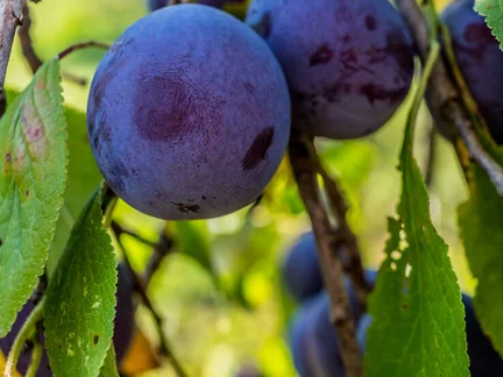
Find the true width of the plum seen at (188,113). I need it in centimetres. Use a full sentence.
A grasp on the plum seen at (188,113) requires a jaw opening of about 3.8 cm.

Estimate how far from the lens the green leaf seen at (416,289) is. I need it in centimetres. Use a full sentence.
From the look of it, the green leaf seen at (416,289) is 24.5 cm from the camera.

